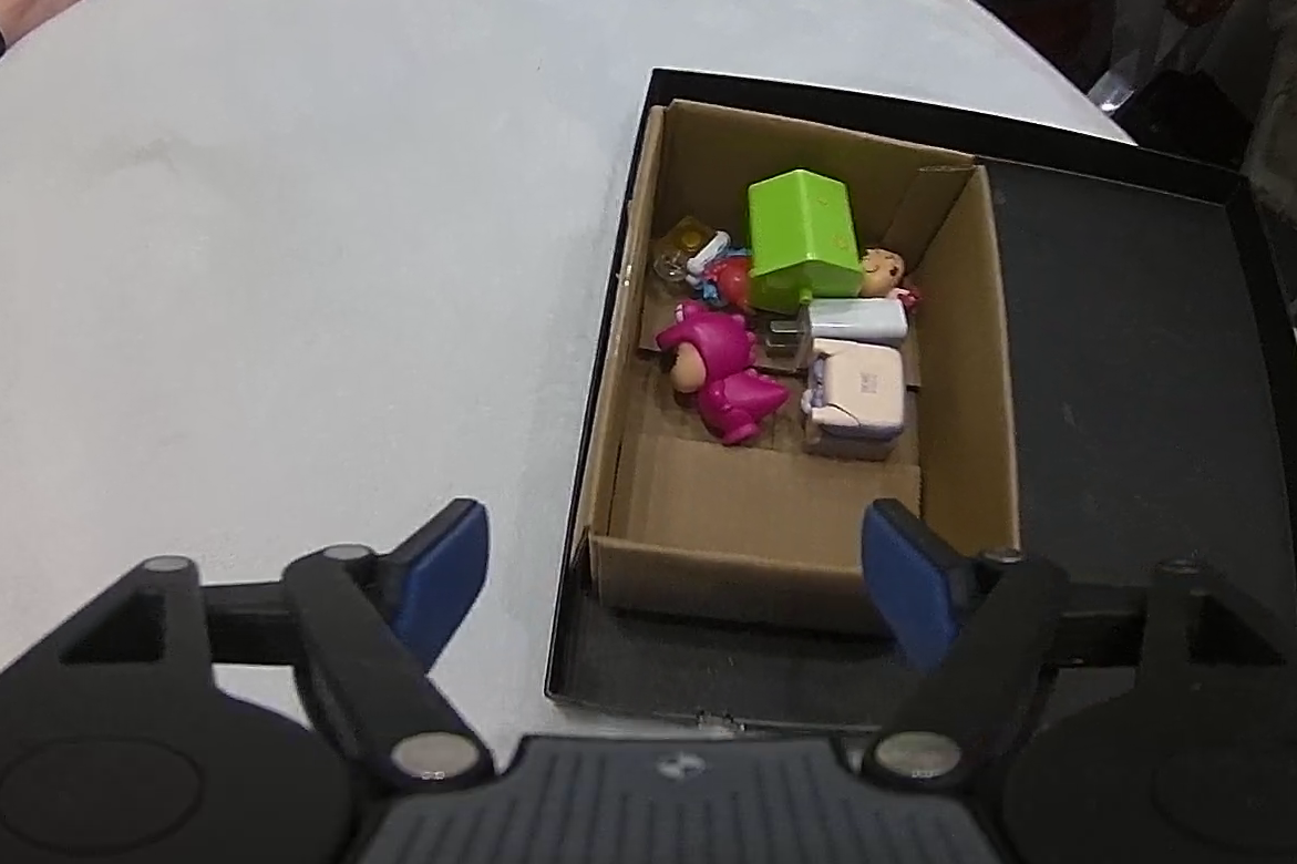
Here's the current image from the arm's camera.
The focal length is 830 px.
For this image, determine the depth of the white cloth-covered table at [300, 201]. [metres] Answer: 0.441 metres
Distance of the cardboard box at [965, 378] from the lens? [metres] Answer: 0.335 metres
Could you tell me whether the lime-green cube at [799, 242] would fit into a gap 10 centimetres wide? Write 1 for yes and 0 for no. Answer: 1
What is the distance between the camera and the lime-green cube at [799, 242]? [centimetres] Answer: 34.6 centimetres
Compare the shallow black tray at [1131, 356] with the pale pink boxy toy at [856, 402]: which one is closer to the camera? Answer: The pale pink boxy toy
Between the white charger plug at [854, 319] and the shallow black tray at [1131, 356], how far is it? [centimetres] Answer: 19.1 centimetres
